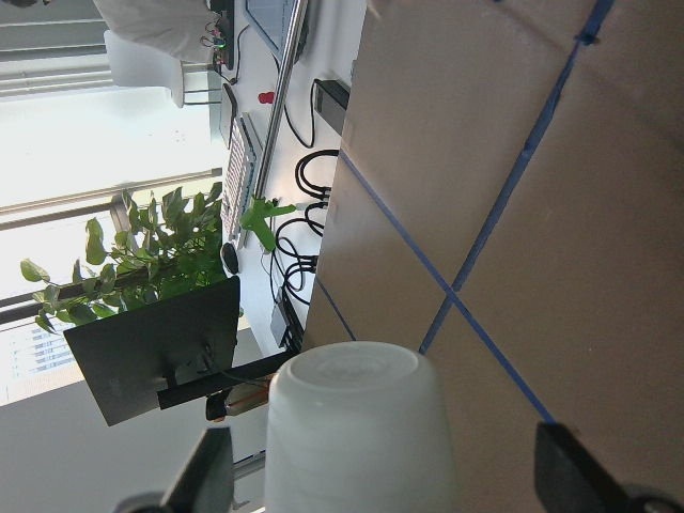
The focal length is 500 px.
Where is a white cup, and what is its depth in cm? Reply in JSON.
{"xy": [359, 442], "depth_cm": 14.5}
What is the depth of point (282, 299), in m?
1.16
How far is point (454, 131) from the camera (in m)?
0.42
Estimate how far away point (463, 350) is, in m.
0.49
